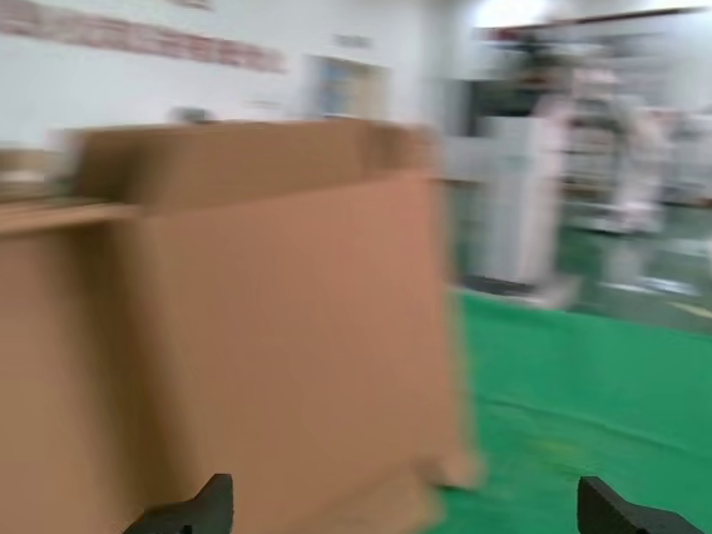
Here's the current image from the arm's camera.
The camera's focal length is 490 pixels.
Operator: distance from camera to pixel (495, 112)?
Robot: About 226.2cm.
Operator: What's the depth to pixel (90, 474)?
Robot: About 29.6cm.
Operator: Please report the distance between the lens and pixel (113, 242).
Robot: About 28.7cm.
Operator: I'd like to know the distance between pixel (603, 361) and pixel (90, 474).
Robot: About 57.5cm.
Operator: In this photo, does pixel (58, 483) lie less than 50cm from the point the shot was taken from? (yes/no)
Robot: Yes.
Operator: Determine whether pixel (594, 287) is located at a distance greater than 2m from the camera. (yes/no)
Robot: Yes.
